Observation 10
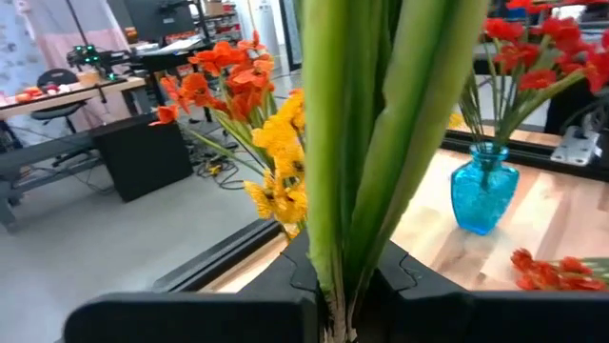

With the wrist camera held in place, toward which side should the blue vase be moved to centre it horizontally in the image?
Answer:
left
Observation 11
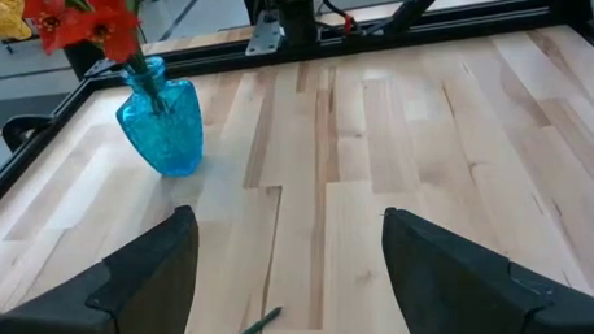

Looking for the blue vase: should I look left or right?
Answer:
left
